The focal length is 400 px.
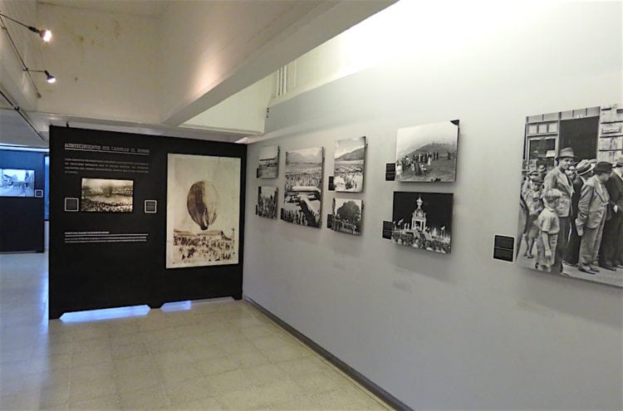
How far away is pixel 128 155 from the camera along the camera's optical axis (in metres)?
5.46

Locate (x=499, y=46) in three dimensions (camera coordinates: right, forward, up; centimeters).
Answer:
(117, 247, 100)

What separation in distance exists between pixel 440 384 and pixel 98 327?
411cm

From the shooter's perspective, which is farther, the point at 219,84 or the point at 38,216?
the point at 38,216

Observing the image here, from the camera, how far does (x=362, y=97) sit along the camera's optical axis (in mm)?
3615

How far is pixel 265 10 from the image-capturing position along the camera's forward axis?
7.22 feet

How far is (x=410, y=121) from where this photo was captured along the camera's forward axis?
3.11 m

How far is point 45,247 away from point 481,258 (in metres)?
11.0

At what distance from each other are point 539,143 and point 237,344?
12.1 feet

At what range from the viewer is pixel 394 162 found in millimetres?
3271

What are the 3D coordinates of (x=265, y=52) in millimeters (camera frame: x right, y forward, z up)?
(-262, 2252, 870)

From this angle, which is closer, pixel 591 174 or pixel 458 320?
pixel 591 174

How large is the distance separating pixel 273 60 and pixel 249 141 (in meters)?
3.62

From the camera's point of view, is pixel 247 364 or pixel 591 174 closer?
pixel 591 174

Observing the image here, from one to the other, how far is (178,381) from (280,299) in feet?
5.77

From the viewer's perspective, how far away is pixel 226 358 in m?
4.14

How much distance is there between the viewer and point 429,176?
2898 millimetres

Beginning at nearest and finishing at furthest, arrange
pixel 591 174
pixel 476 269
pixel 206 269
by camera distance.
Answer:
pixel 591 174, pixel 476 269, pixel 206 269

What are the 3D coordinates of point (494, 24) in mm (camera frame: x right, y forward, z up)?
(1158, 2502, 1145)

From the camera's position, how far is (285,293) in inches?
197

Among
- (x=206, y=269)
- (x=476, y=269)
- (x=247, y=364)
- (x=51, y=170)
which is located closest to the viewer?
(x=476, y=269)

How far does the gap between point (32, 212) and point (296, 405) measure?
9.39 meters

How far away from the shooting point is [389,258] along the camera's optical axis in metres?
3.32
